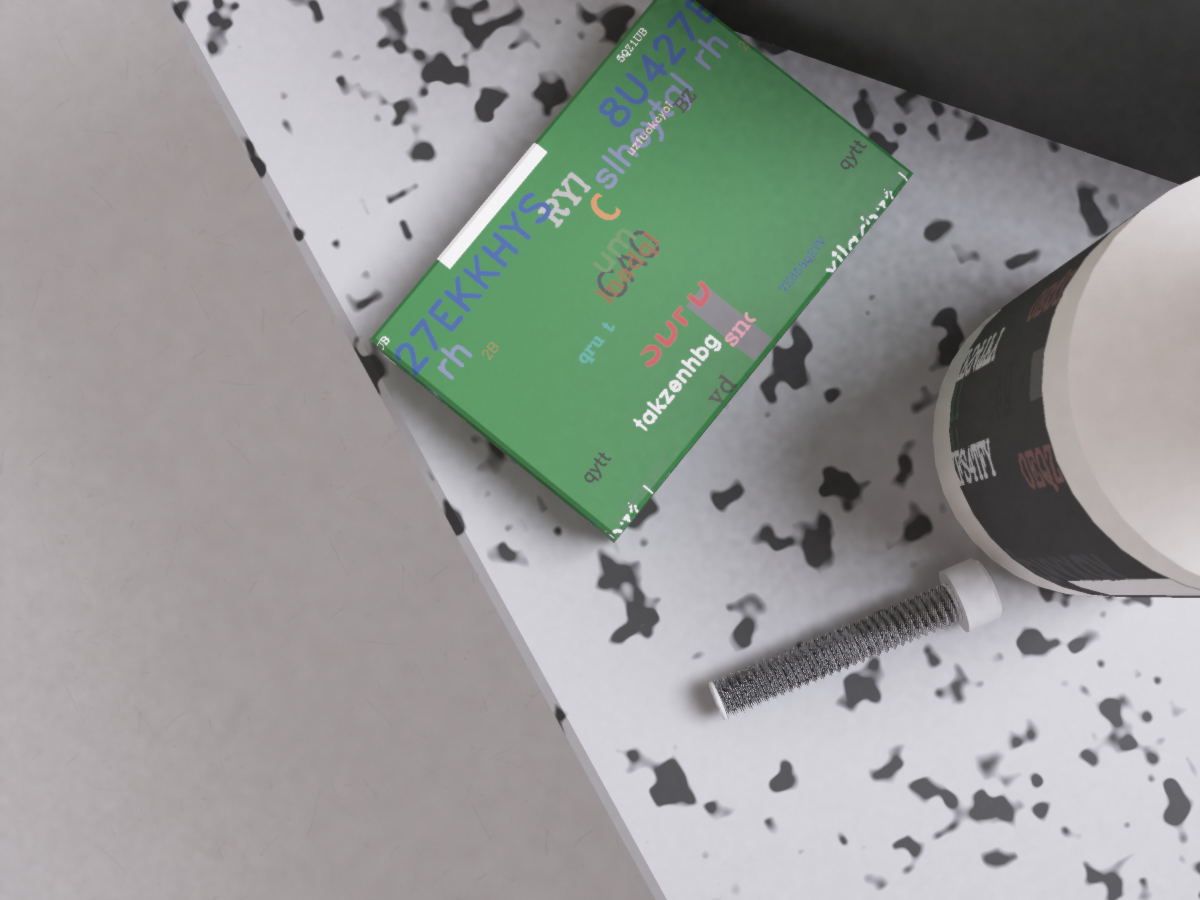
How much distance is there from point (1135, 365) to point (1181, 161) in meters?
0.11

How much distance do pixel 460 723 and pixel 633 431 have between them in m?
0.78

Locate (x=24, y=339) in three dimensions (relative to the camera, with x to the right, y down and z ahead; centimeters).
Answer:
(-37.7, -7.2, 106.5)

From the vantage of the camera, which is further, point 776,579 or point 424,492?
point 424,492

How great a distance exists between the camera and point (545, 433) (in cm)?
29.0

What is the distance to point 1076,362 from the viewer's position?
222 mm

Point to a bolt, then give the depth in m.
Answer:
(868, 637), 0.300 m

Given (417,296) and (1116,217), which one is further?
(1116,217)

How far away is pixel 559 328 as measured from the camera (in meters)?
0.29

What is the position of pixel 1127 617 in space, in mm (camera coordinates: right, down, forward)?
(100, 32, 309)

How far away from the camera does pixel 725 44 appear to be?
0.972ft

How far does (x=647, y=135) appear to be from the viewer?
295 mm

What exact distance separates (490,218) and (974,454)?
9.5 centimetres

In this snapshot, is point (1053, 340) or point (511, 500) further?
point (511, 500)

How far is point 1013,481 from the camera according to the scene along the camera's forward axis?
26.1 cm

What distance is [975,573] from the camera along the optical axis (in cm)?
29.9

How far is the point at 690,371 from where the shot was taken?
11.46 inches

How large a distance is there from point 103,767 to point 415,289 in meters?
0.83
